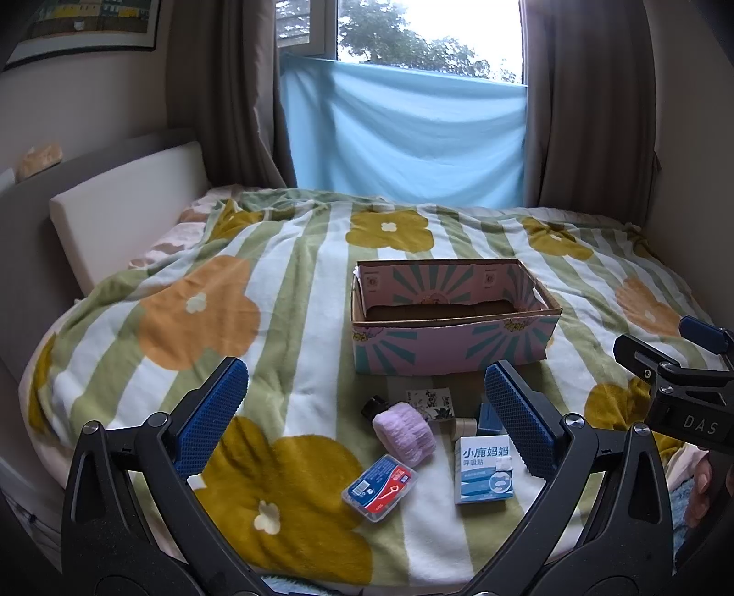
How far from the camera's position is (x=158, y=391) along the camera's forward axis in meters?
0.314

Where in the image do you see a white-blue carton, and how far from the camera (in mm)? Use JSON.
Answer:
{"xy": [482, 470], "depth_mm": 249}

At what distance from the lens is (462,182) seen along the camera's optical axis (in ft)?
3.829

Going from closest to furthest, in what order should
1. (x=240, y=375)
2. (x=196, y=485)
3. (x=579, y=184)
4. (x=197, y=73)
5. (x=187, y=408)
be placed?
(x=187, y=408)
(x=240, y=375)
(x=196, y=485)
(x=197, y=73)
(x=579, y=184)

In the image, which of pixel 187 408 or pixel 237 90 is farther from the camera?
pixel 237 90

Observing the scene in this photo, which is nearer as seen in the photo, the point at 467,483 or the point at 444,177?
the point at 467,483

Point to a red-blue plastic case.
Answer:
[380, 487]

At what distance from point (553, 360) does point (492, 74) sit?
1255 mm

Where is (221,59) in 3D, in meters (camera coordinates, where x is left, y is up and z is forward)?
(0.595, 0.900, 0.768)

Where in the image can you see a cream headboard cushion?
(123,201)

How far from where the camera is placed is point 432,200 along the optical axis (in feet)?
4.016

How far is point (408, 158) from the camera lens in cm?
112.6

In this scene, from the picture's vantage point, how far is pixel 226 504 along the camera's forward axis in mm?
212

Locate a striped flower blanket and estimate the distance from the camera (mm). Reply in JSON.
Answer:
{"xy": [275, 284], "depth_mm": 523}

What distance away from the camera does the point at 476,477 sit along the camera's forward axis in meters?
0.243

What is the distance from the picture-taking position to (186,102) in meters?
0.828

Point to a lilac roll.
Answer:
(404, 433)

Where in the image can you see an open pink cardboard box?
(452, 350)

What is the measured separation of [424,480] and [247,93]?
1.285 m

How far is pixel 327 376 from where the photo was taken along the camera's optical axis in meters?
0.380

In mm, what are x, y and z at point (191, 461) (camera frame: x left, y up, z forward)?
(54, -56, 61)

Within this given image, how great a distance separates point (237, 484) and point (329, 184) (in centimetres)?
116.4

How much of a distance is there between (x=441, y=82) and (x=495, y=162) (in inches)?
16.95
